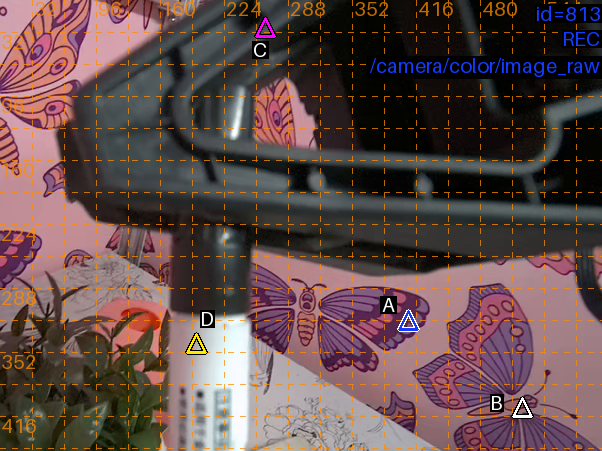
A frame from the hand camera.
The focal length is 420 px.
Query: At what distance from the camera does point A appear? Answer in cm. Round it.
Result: 63cm.
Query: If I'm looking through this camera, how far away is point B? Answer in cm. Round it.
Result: 60cm.
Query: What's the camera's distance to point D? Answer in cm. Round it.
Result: 7cm.
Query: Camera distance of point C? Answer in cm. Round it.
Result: 6cm.
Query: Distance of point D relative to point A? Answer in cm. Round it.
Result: 59cm.
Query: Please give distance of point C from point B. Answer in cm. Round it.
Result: 66cm.
